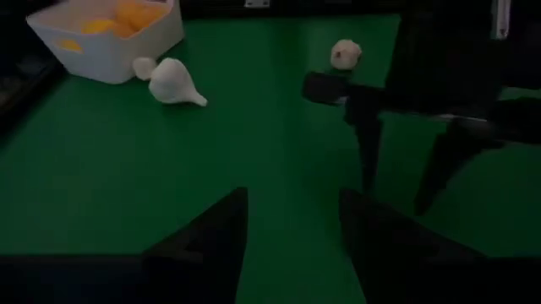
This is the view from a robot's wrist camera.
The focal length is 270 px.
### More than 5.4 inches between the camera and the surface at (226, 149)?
Yep.

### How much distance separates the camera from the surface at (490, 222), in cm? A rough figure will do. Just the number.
25

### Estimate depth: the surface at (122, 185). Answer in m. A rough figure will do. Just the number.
0.29

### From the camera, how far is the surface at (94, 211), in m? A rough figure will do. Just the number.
0.27

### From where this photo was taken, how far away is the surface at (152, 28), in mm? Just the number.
419

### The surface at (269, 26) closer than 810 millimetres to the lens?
Yep.

